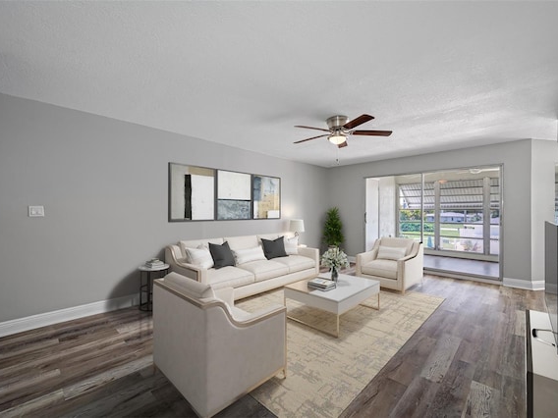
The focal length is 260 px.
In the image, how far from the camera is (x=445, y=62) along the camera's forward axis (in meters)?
2.30

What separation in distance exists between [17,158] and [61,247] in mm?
1124

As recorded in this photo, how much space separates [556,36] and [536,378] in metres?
2.34

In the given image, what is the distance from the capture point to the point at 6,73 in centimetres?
239

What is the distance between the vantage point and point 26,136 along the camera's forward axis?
9.66ft

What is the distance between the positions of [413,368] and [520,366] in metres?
0.96

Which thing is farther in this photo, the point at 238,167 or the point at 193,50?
the point at 238,167

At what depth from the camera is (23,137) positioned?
9.60ft

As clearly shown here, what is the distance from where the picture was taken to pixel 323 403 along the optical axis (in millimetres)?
1921

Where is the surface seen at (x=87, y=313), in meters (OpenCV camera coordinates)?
(-2.50, 1.37, 3.36)

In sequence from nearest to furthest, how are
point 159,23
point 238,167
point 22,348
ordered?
point 159,23
point 22,348
point 238,167

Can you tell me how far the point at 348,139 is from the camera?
467cm

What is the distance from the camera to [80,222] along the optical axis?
3.31m

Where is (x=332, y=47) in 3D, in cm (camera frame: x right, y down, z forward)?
(41, -126, 207)

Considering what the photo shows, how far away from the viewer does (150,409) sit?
1.80 m

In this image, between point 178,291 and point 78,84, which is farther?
point 78,84

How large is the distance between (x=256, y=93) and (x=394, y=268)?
11.6ft

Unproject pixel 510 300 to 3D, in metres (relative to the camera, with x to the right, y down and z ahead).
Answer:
(3.54, 1.41, 4.17)

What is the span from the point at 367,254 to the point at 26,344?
16.2 feet

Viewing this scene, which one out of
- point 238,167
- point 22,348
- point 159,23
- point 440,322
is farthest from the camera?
point 238,167

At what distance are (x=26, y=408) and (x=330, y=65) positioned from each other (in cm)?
354

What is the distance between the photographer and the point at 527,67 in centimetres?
239

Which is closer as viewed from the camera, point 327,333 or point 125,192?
point 327,333
